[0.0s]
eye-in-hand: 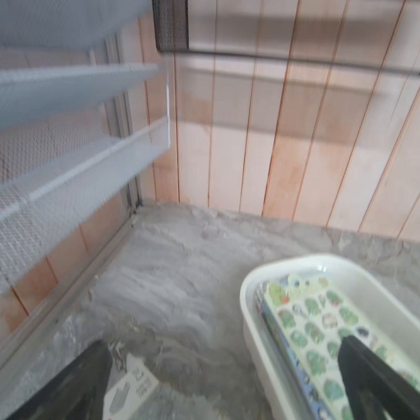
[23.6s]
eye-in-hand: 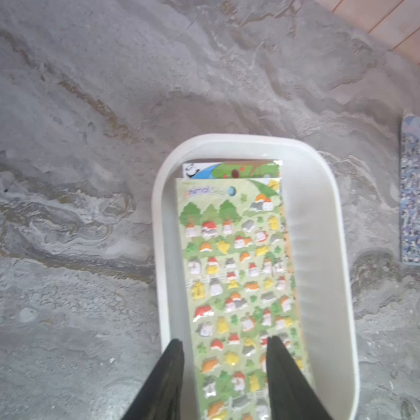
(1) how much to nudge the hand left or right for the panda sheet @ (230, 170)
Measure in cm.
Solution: right by 0.4
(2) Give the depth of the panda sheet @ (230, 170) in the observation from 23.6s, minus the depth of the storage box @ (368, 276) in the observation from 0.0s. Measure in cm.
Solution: -7.2
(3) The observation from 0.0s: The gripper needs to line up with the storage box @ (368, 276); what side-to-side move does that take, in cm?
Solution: right by 16.3
